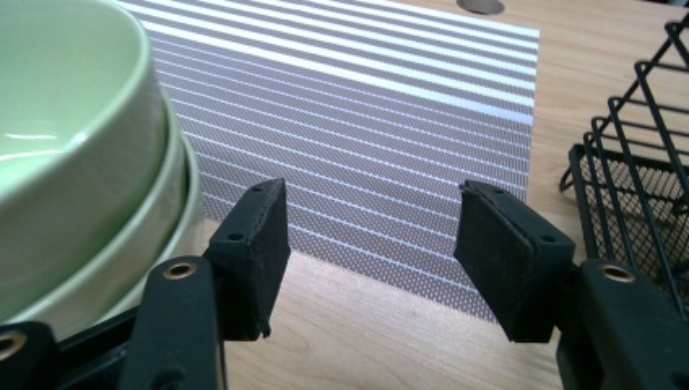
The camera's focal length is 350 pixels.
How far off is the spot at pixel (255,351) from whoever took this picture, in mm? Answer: I'd estimate 151 mm.
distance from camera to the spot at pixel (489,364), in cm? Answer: 15 cm or so.
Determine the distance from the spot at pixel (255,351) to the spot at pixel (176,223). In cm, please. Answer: 7 cm or so.
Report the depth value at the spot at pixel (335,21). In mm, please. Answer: Roughly 333 mm.
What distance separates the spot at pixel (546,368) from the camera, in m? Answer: The depth is 0.15 m.
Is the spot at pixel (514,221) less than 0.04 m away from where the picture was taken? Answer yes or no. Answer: no
